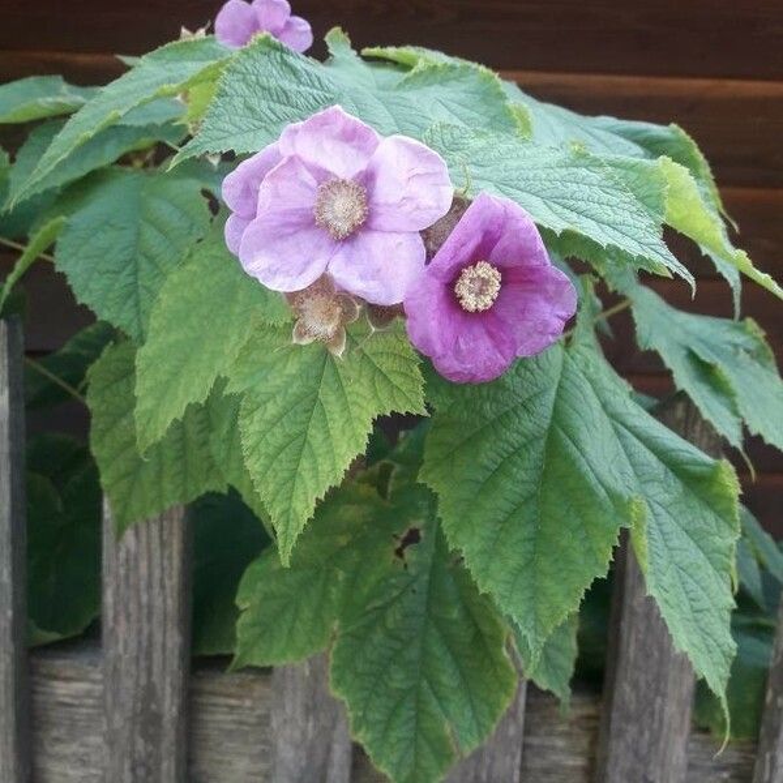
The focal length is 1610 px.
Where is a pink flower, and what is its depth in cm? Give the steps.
Position in the image: (336, 208)
Edges: (231, 215), (450, 200)
Span in pixels = √((450 − 231)² + (215 − 200)²) = 220 px
True span ≈ 4.6 cm
Depth = focal length × true span ÷ span in pixels = 1610 × 4.6 ÷ 220 = 33.7 cm
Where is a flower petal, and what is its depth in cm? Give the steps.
Position in the image: (456, 336)
Edges: (407, 295), (501, 373)
Span in pixels = √((501 − 407)² + (373 − 295)²) = 122 px
True span ≈ 2.6 cm
Depth = focal length × true span ÷ span in pixels = 1610 × 2.6 ÷ 122 = 34.3 cm
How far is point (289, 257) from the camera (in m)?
0.339
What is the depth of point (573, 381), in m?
0.422
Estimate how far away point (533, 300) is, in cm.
35.2
